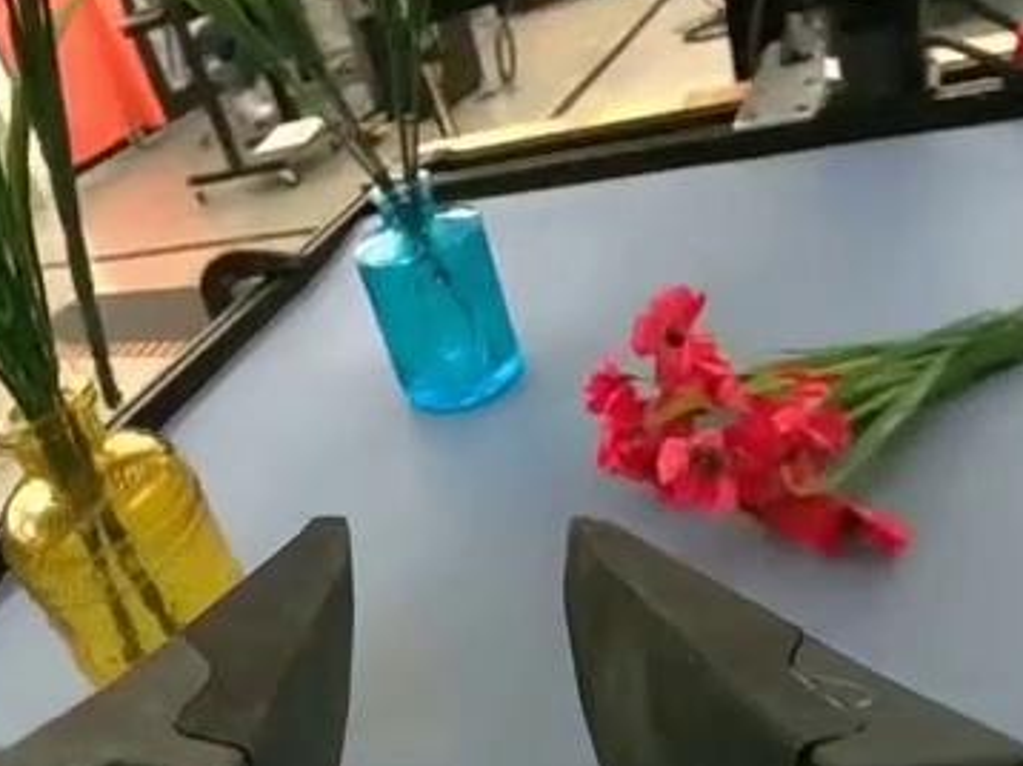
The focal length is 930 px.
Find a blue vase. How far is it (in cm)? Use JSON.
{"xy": [421, 247], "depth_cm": 42.4}
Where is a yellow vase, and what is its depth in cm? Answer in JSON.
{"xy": [124, 567], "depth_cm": 28.1}
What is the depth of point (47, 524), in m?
0.28
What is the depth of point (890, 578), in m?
0.28
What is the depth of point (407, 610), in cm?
34.0
